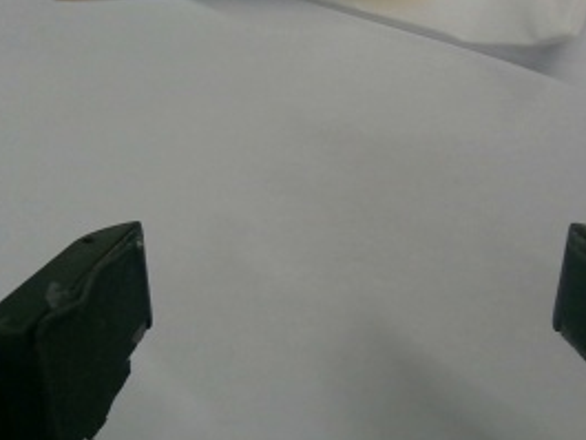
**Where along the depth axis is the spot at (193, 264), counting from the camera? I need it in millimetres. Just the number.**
166

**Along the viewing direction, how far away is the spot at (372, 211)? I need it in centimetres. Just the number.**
17.2

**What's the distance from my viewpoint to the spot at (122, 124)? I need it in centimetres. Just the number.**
20.7

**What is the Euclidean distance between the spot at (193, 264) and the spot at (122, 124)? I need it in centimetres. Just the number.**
7.9

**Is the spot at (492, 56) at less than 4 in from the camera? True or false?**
false

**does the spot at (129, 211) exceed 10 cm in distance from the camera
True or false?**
true

